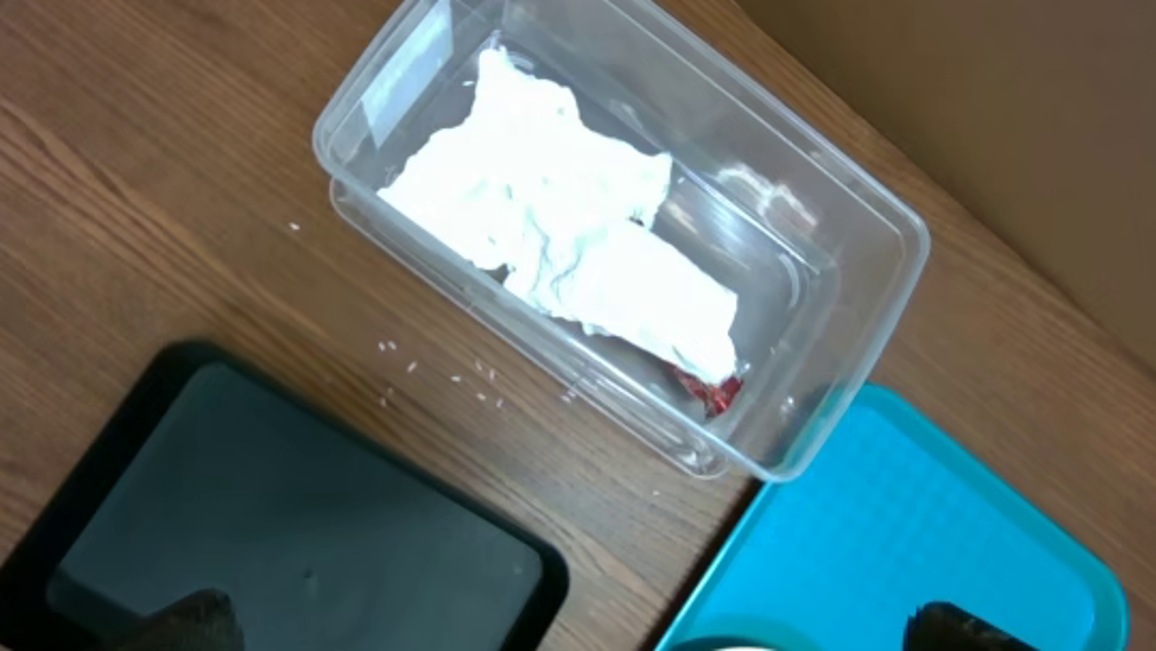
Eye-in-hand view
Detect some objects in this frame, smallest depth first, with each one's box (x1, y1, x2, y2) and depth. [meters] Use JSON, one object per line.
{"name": "red wrapper", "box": [672, 366, 743, 420], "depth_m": 0.434}
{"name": "white crumpled tissue", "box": [379, 49, 736, 383], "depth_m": 0.449}

